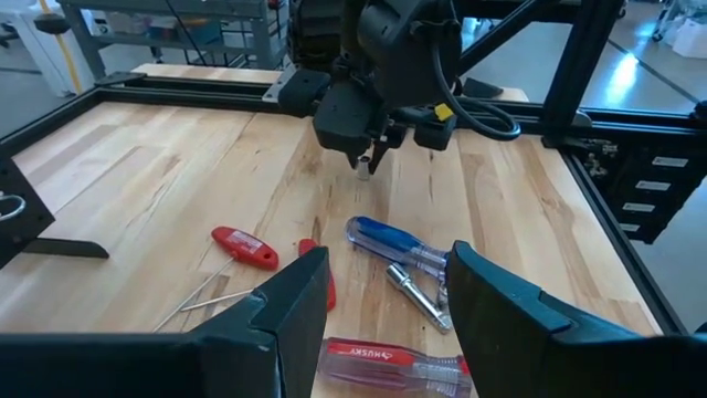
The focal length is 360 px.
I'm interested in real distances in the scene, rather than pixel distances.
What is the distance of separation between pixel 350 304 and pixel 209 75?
0.561m

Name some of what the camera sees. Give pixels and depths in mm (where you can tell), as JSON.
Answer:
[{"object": "blue-handled screwdriver", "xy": [387, 234], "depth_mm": 327}, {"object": "clear red-handled screwdriver", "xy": [392, 365]}]

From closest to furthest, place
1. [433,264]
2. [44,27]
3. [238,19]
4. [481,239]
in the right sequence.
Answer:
[433,264] < [481,239] < [44,27] < [238,19]

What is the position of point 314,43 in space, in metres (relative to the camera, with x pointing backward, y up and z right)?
(-0.475, 0.212, -0.056)

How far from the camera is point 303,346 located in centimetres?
7.4

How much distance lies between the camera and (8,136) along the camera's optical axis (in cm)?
46.3

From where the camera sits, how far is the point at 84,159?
0.456 m

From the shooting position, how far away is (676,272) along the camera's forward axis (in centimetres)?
129.5

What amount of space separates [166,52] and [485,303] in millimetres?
3119

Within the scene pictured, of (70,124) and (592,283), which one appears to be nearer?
(592,283)

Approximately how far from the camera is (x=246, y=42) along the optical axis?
2178 mm

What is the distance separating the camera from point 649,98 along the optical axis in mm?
2477

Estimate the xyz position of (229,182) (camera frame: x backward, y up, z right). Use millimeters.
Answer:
(-426, 23, -152)

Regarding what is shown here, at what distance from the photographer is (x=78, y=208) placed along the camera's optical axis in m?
0.384

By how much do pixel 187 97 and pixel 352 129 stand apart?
409mm

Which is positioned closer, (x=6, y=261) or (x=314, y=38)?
(x=6, y=261)

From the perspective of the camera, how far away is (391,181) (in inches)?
17.09

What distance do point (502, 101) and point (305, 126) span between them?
0.318 meters
